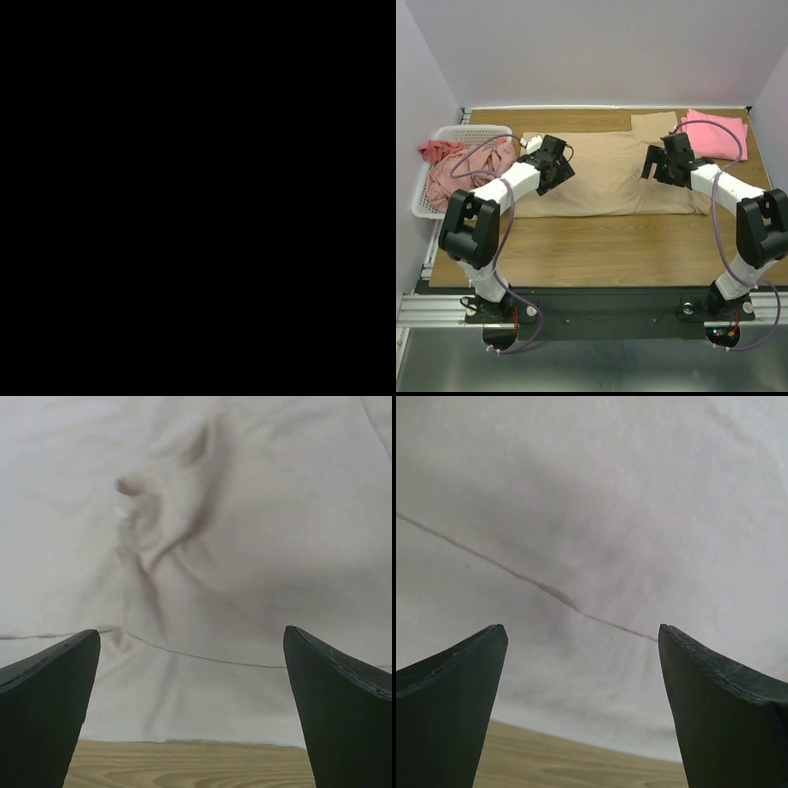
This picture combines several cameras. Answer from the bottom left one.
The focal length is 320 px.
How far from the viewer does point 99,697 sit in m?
0.26

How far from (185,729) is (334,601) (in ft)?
0.47

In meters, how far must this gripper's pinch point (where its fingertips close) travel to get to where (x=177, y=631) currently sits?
0.08

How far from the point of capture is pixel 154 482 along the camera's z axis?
0.21 metres

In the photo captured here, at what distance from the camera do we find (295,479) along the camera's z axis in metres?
0.19

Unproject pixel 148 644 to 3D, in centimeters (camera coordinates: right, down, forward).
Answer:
(-3.5, 3.9, 23.7)

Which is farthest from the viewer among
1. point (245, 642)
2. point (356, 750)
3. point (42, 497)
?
point (42, 497)

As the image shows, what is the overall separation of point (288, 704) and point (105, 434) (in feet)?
0.72

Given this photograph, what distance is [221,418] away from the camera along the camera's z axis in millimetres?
195

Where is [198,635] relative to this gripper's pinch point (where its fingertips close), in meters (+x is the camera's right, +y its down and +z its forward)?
(0.004, 0.009, 0.075)

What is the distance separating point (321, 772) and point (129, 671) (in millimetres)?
169

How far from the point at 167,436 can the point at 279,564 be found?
10.8cm

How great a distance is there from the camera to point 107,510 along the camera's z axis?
0.23 meters

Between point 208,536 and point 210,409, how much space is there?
0.08m

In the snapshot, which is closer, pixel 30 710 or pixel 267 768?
pixel 30 710

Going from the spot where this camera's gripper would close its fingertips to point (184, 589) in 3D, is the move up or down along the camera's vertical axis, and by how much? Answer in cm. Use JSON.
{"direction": "up", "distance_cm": 2.2}

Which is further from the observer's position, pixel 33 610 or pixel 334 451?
pixel 33 610

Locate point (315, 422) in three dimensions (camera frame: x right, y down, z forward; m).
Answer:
(0.068, -0.096, 0.181)

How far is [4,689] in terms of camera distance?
3.17 inches

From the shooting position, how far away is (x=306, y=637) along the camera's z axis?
126mm

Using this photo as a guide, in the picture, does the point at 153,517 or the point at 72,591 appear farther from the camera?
the point at 72,591

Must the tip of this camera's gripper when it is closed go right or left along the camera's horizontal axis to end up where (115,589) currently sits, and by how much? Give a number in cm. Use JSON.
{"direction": "left", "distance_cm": 5.6}

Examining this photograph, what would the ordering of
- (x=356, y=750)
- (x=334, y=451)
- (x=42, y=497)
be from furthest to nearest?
(x=42, y=497) → (x=334, y=451) → (x=356, y=750)

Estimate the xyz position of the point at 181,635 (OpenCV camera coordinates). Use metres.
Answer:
(-0.010, 0.031, 0.228)

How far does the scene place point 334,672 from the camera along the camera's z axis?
93 mm

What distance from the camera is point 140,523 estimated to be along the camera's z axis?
221 mm

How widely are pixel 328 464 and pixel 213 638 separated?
129mm
